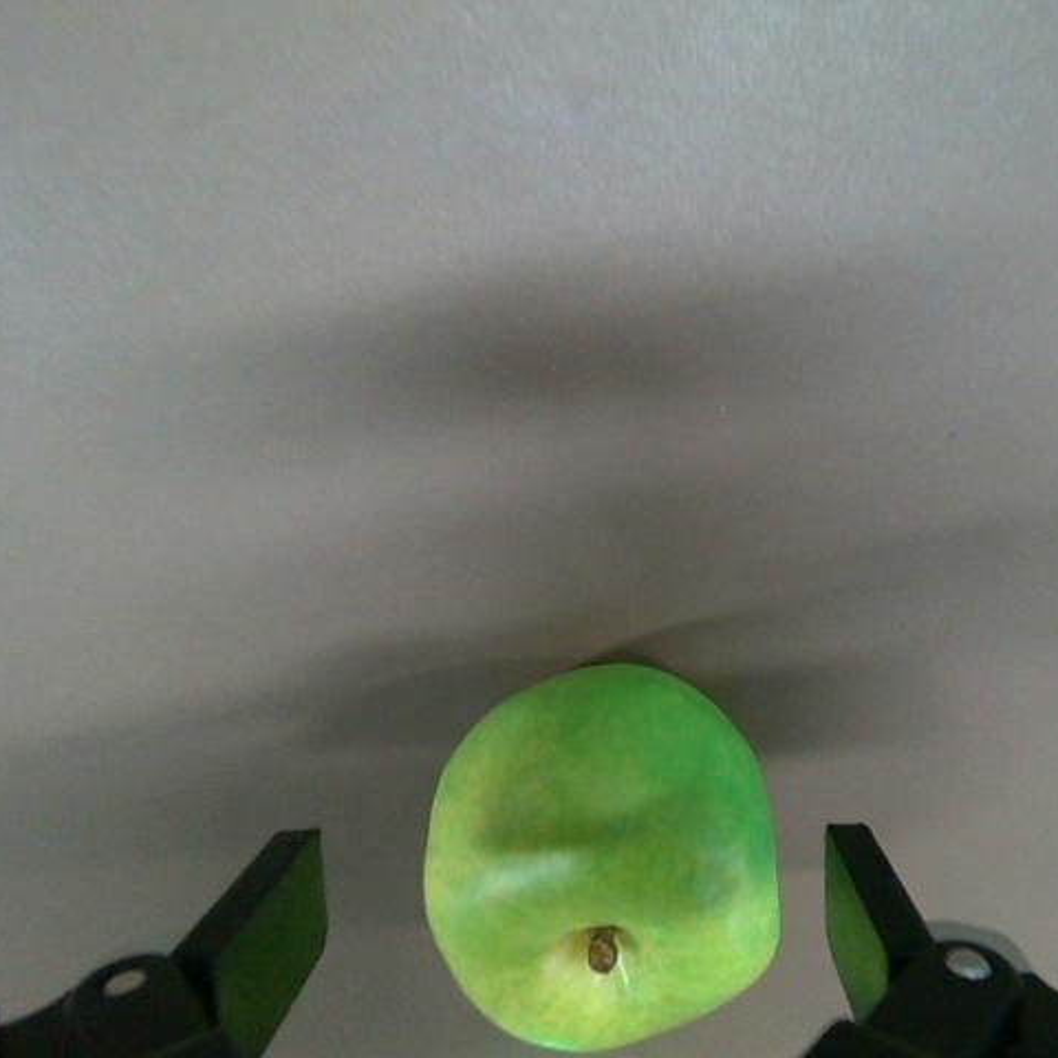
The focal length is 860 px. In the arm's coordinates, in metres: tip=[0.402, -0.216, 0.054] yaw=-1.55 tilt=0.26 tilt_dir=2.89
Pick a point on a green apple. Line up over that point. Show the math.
Green apple: pixel (600, 856)
Spot straight below the gripper: (575, 842)
Gap right in the picture ~ 0.005 m
Gap up in the picture ~ -0.002 m
Picture right, in the arm's axes = (cos(yaw), sin(yaw)) = (cos(-1.55), sin(-1.55)) = (0.021, -1.000)
Picture up, in the arm's axes = (-sin(yaw), cos(yaw)) = (1.000, 0.021)
Move = gap right * picture right + gap up * picture up = 0.005 * (0.021, -1.000) + (-0.002) * (1.000, 0.021) = (-0.002, -0.005) m
Target = tip + move = (0.402, -0.216) + (-0.002, -0.005) = (0.400, -0.221) m
Length of the move = sqrt((-0.002)**2 + (-0.005)**2) = 0.005 m
Lined up before moving (within 0.02 m)? 0.005 < 0.02, so yes
